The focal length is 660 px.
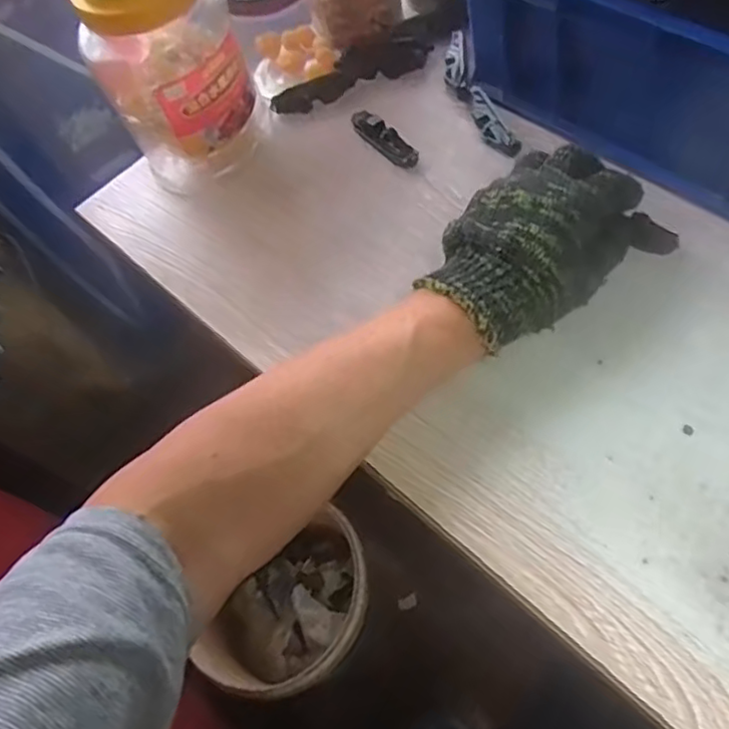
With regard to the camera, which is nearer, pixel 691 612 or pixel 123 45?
pixel 691 612

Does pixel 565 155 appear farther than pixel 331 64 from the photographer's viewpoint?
No

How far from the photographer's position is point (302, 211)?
0.53 meters

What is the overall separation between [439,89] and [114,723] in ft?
1.67

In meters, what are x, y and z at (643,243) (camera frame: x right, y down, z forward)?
(0.190, -0.083, 0.434)

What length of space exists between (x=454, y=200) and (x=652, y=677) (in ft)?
1.14

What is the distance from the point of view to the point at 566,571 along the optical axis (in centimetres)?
36.4

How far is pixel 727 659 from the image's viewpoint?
0.33 metres

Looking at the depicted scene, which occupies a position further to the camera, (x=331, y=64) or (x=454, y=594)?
(x=454, y=594)

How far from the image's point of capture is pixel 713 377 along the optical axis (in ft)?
1.29

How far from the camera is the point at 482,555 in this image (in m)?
0.38

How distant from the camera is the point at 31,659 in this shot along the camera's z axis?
0.25m

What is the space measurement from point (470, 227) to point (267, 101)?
0.907 ft

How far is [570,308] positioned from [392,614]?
0.81 metres

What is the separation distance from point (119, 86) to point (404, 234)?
239mm

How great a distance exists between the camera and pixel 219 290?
1.679 ft

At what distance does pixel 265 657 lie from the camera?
1038 millimetres

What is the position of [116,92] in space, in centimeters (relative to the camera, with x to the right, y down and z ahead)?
(-18.6, -20.5, 49.4)

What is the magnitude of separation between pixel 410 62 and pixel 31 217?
0.77 m

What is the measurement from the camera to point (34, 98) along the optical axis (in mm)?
947

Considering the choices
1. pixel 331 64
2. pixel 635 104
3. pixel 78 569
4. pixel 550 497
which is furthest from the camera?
pixel 331 64

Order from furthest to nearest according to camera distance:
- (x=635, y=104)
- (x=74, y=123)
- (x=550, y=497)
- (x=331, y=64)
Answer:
(x=74, y=123)
(x=331, y=64)
(x=635, y=104)
(x=550, y=497)

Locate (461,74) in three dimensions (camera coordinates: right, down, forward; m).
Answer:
(0.084, -0.252, 0.554)
